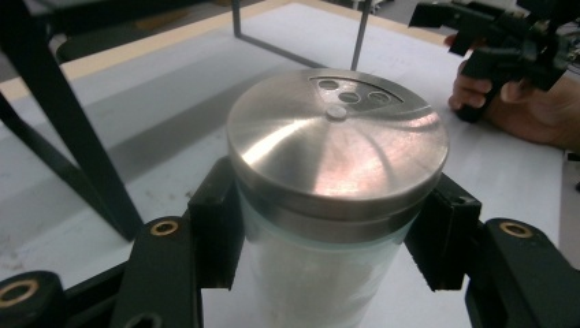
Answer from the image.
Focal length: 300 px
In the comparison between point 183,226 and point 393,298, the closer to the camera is point 183,226.
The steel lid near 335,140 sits 57 mm from the camera.
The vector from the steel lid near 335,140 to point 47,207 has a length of 258 mm.
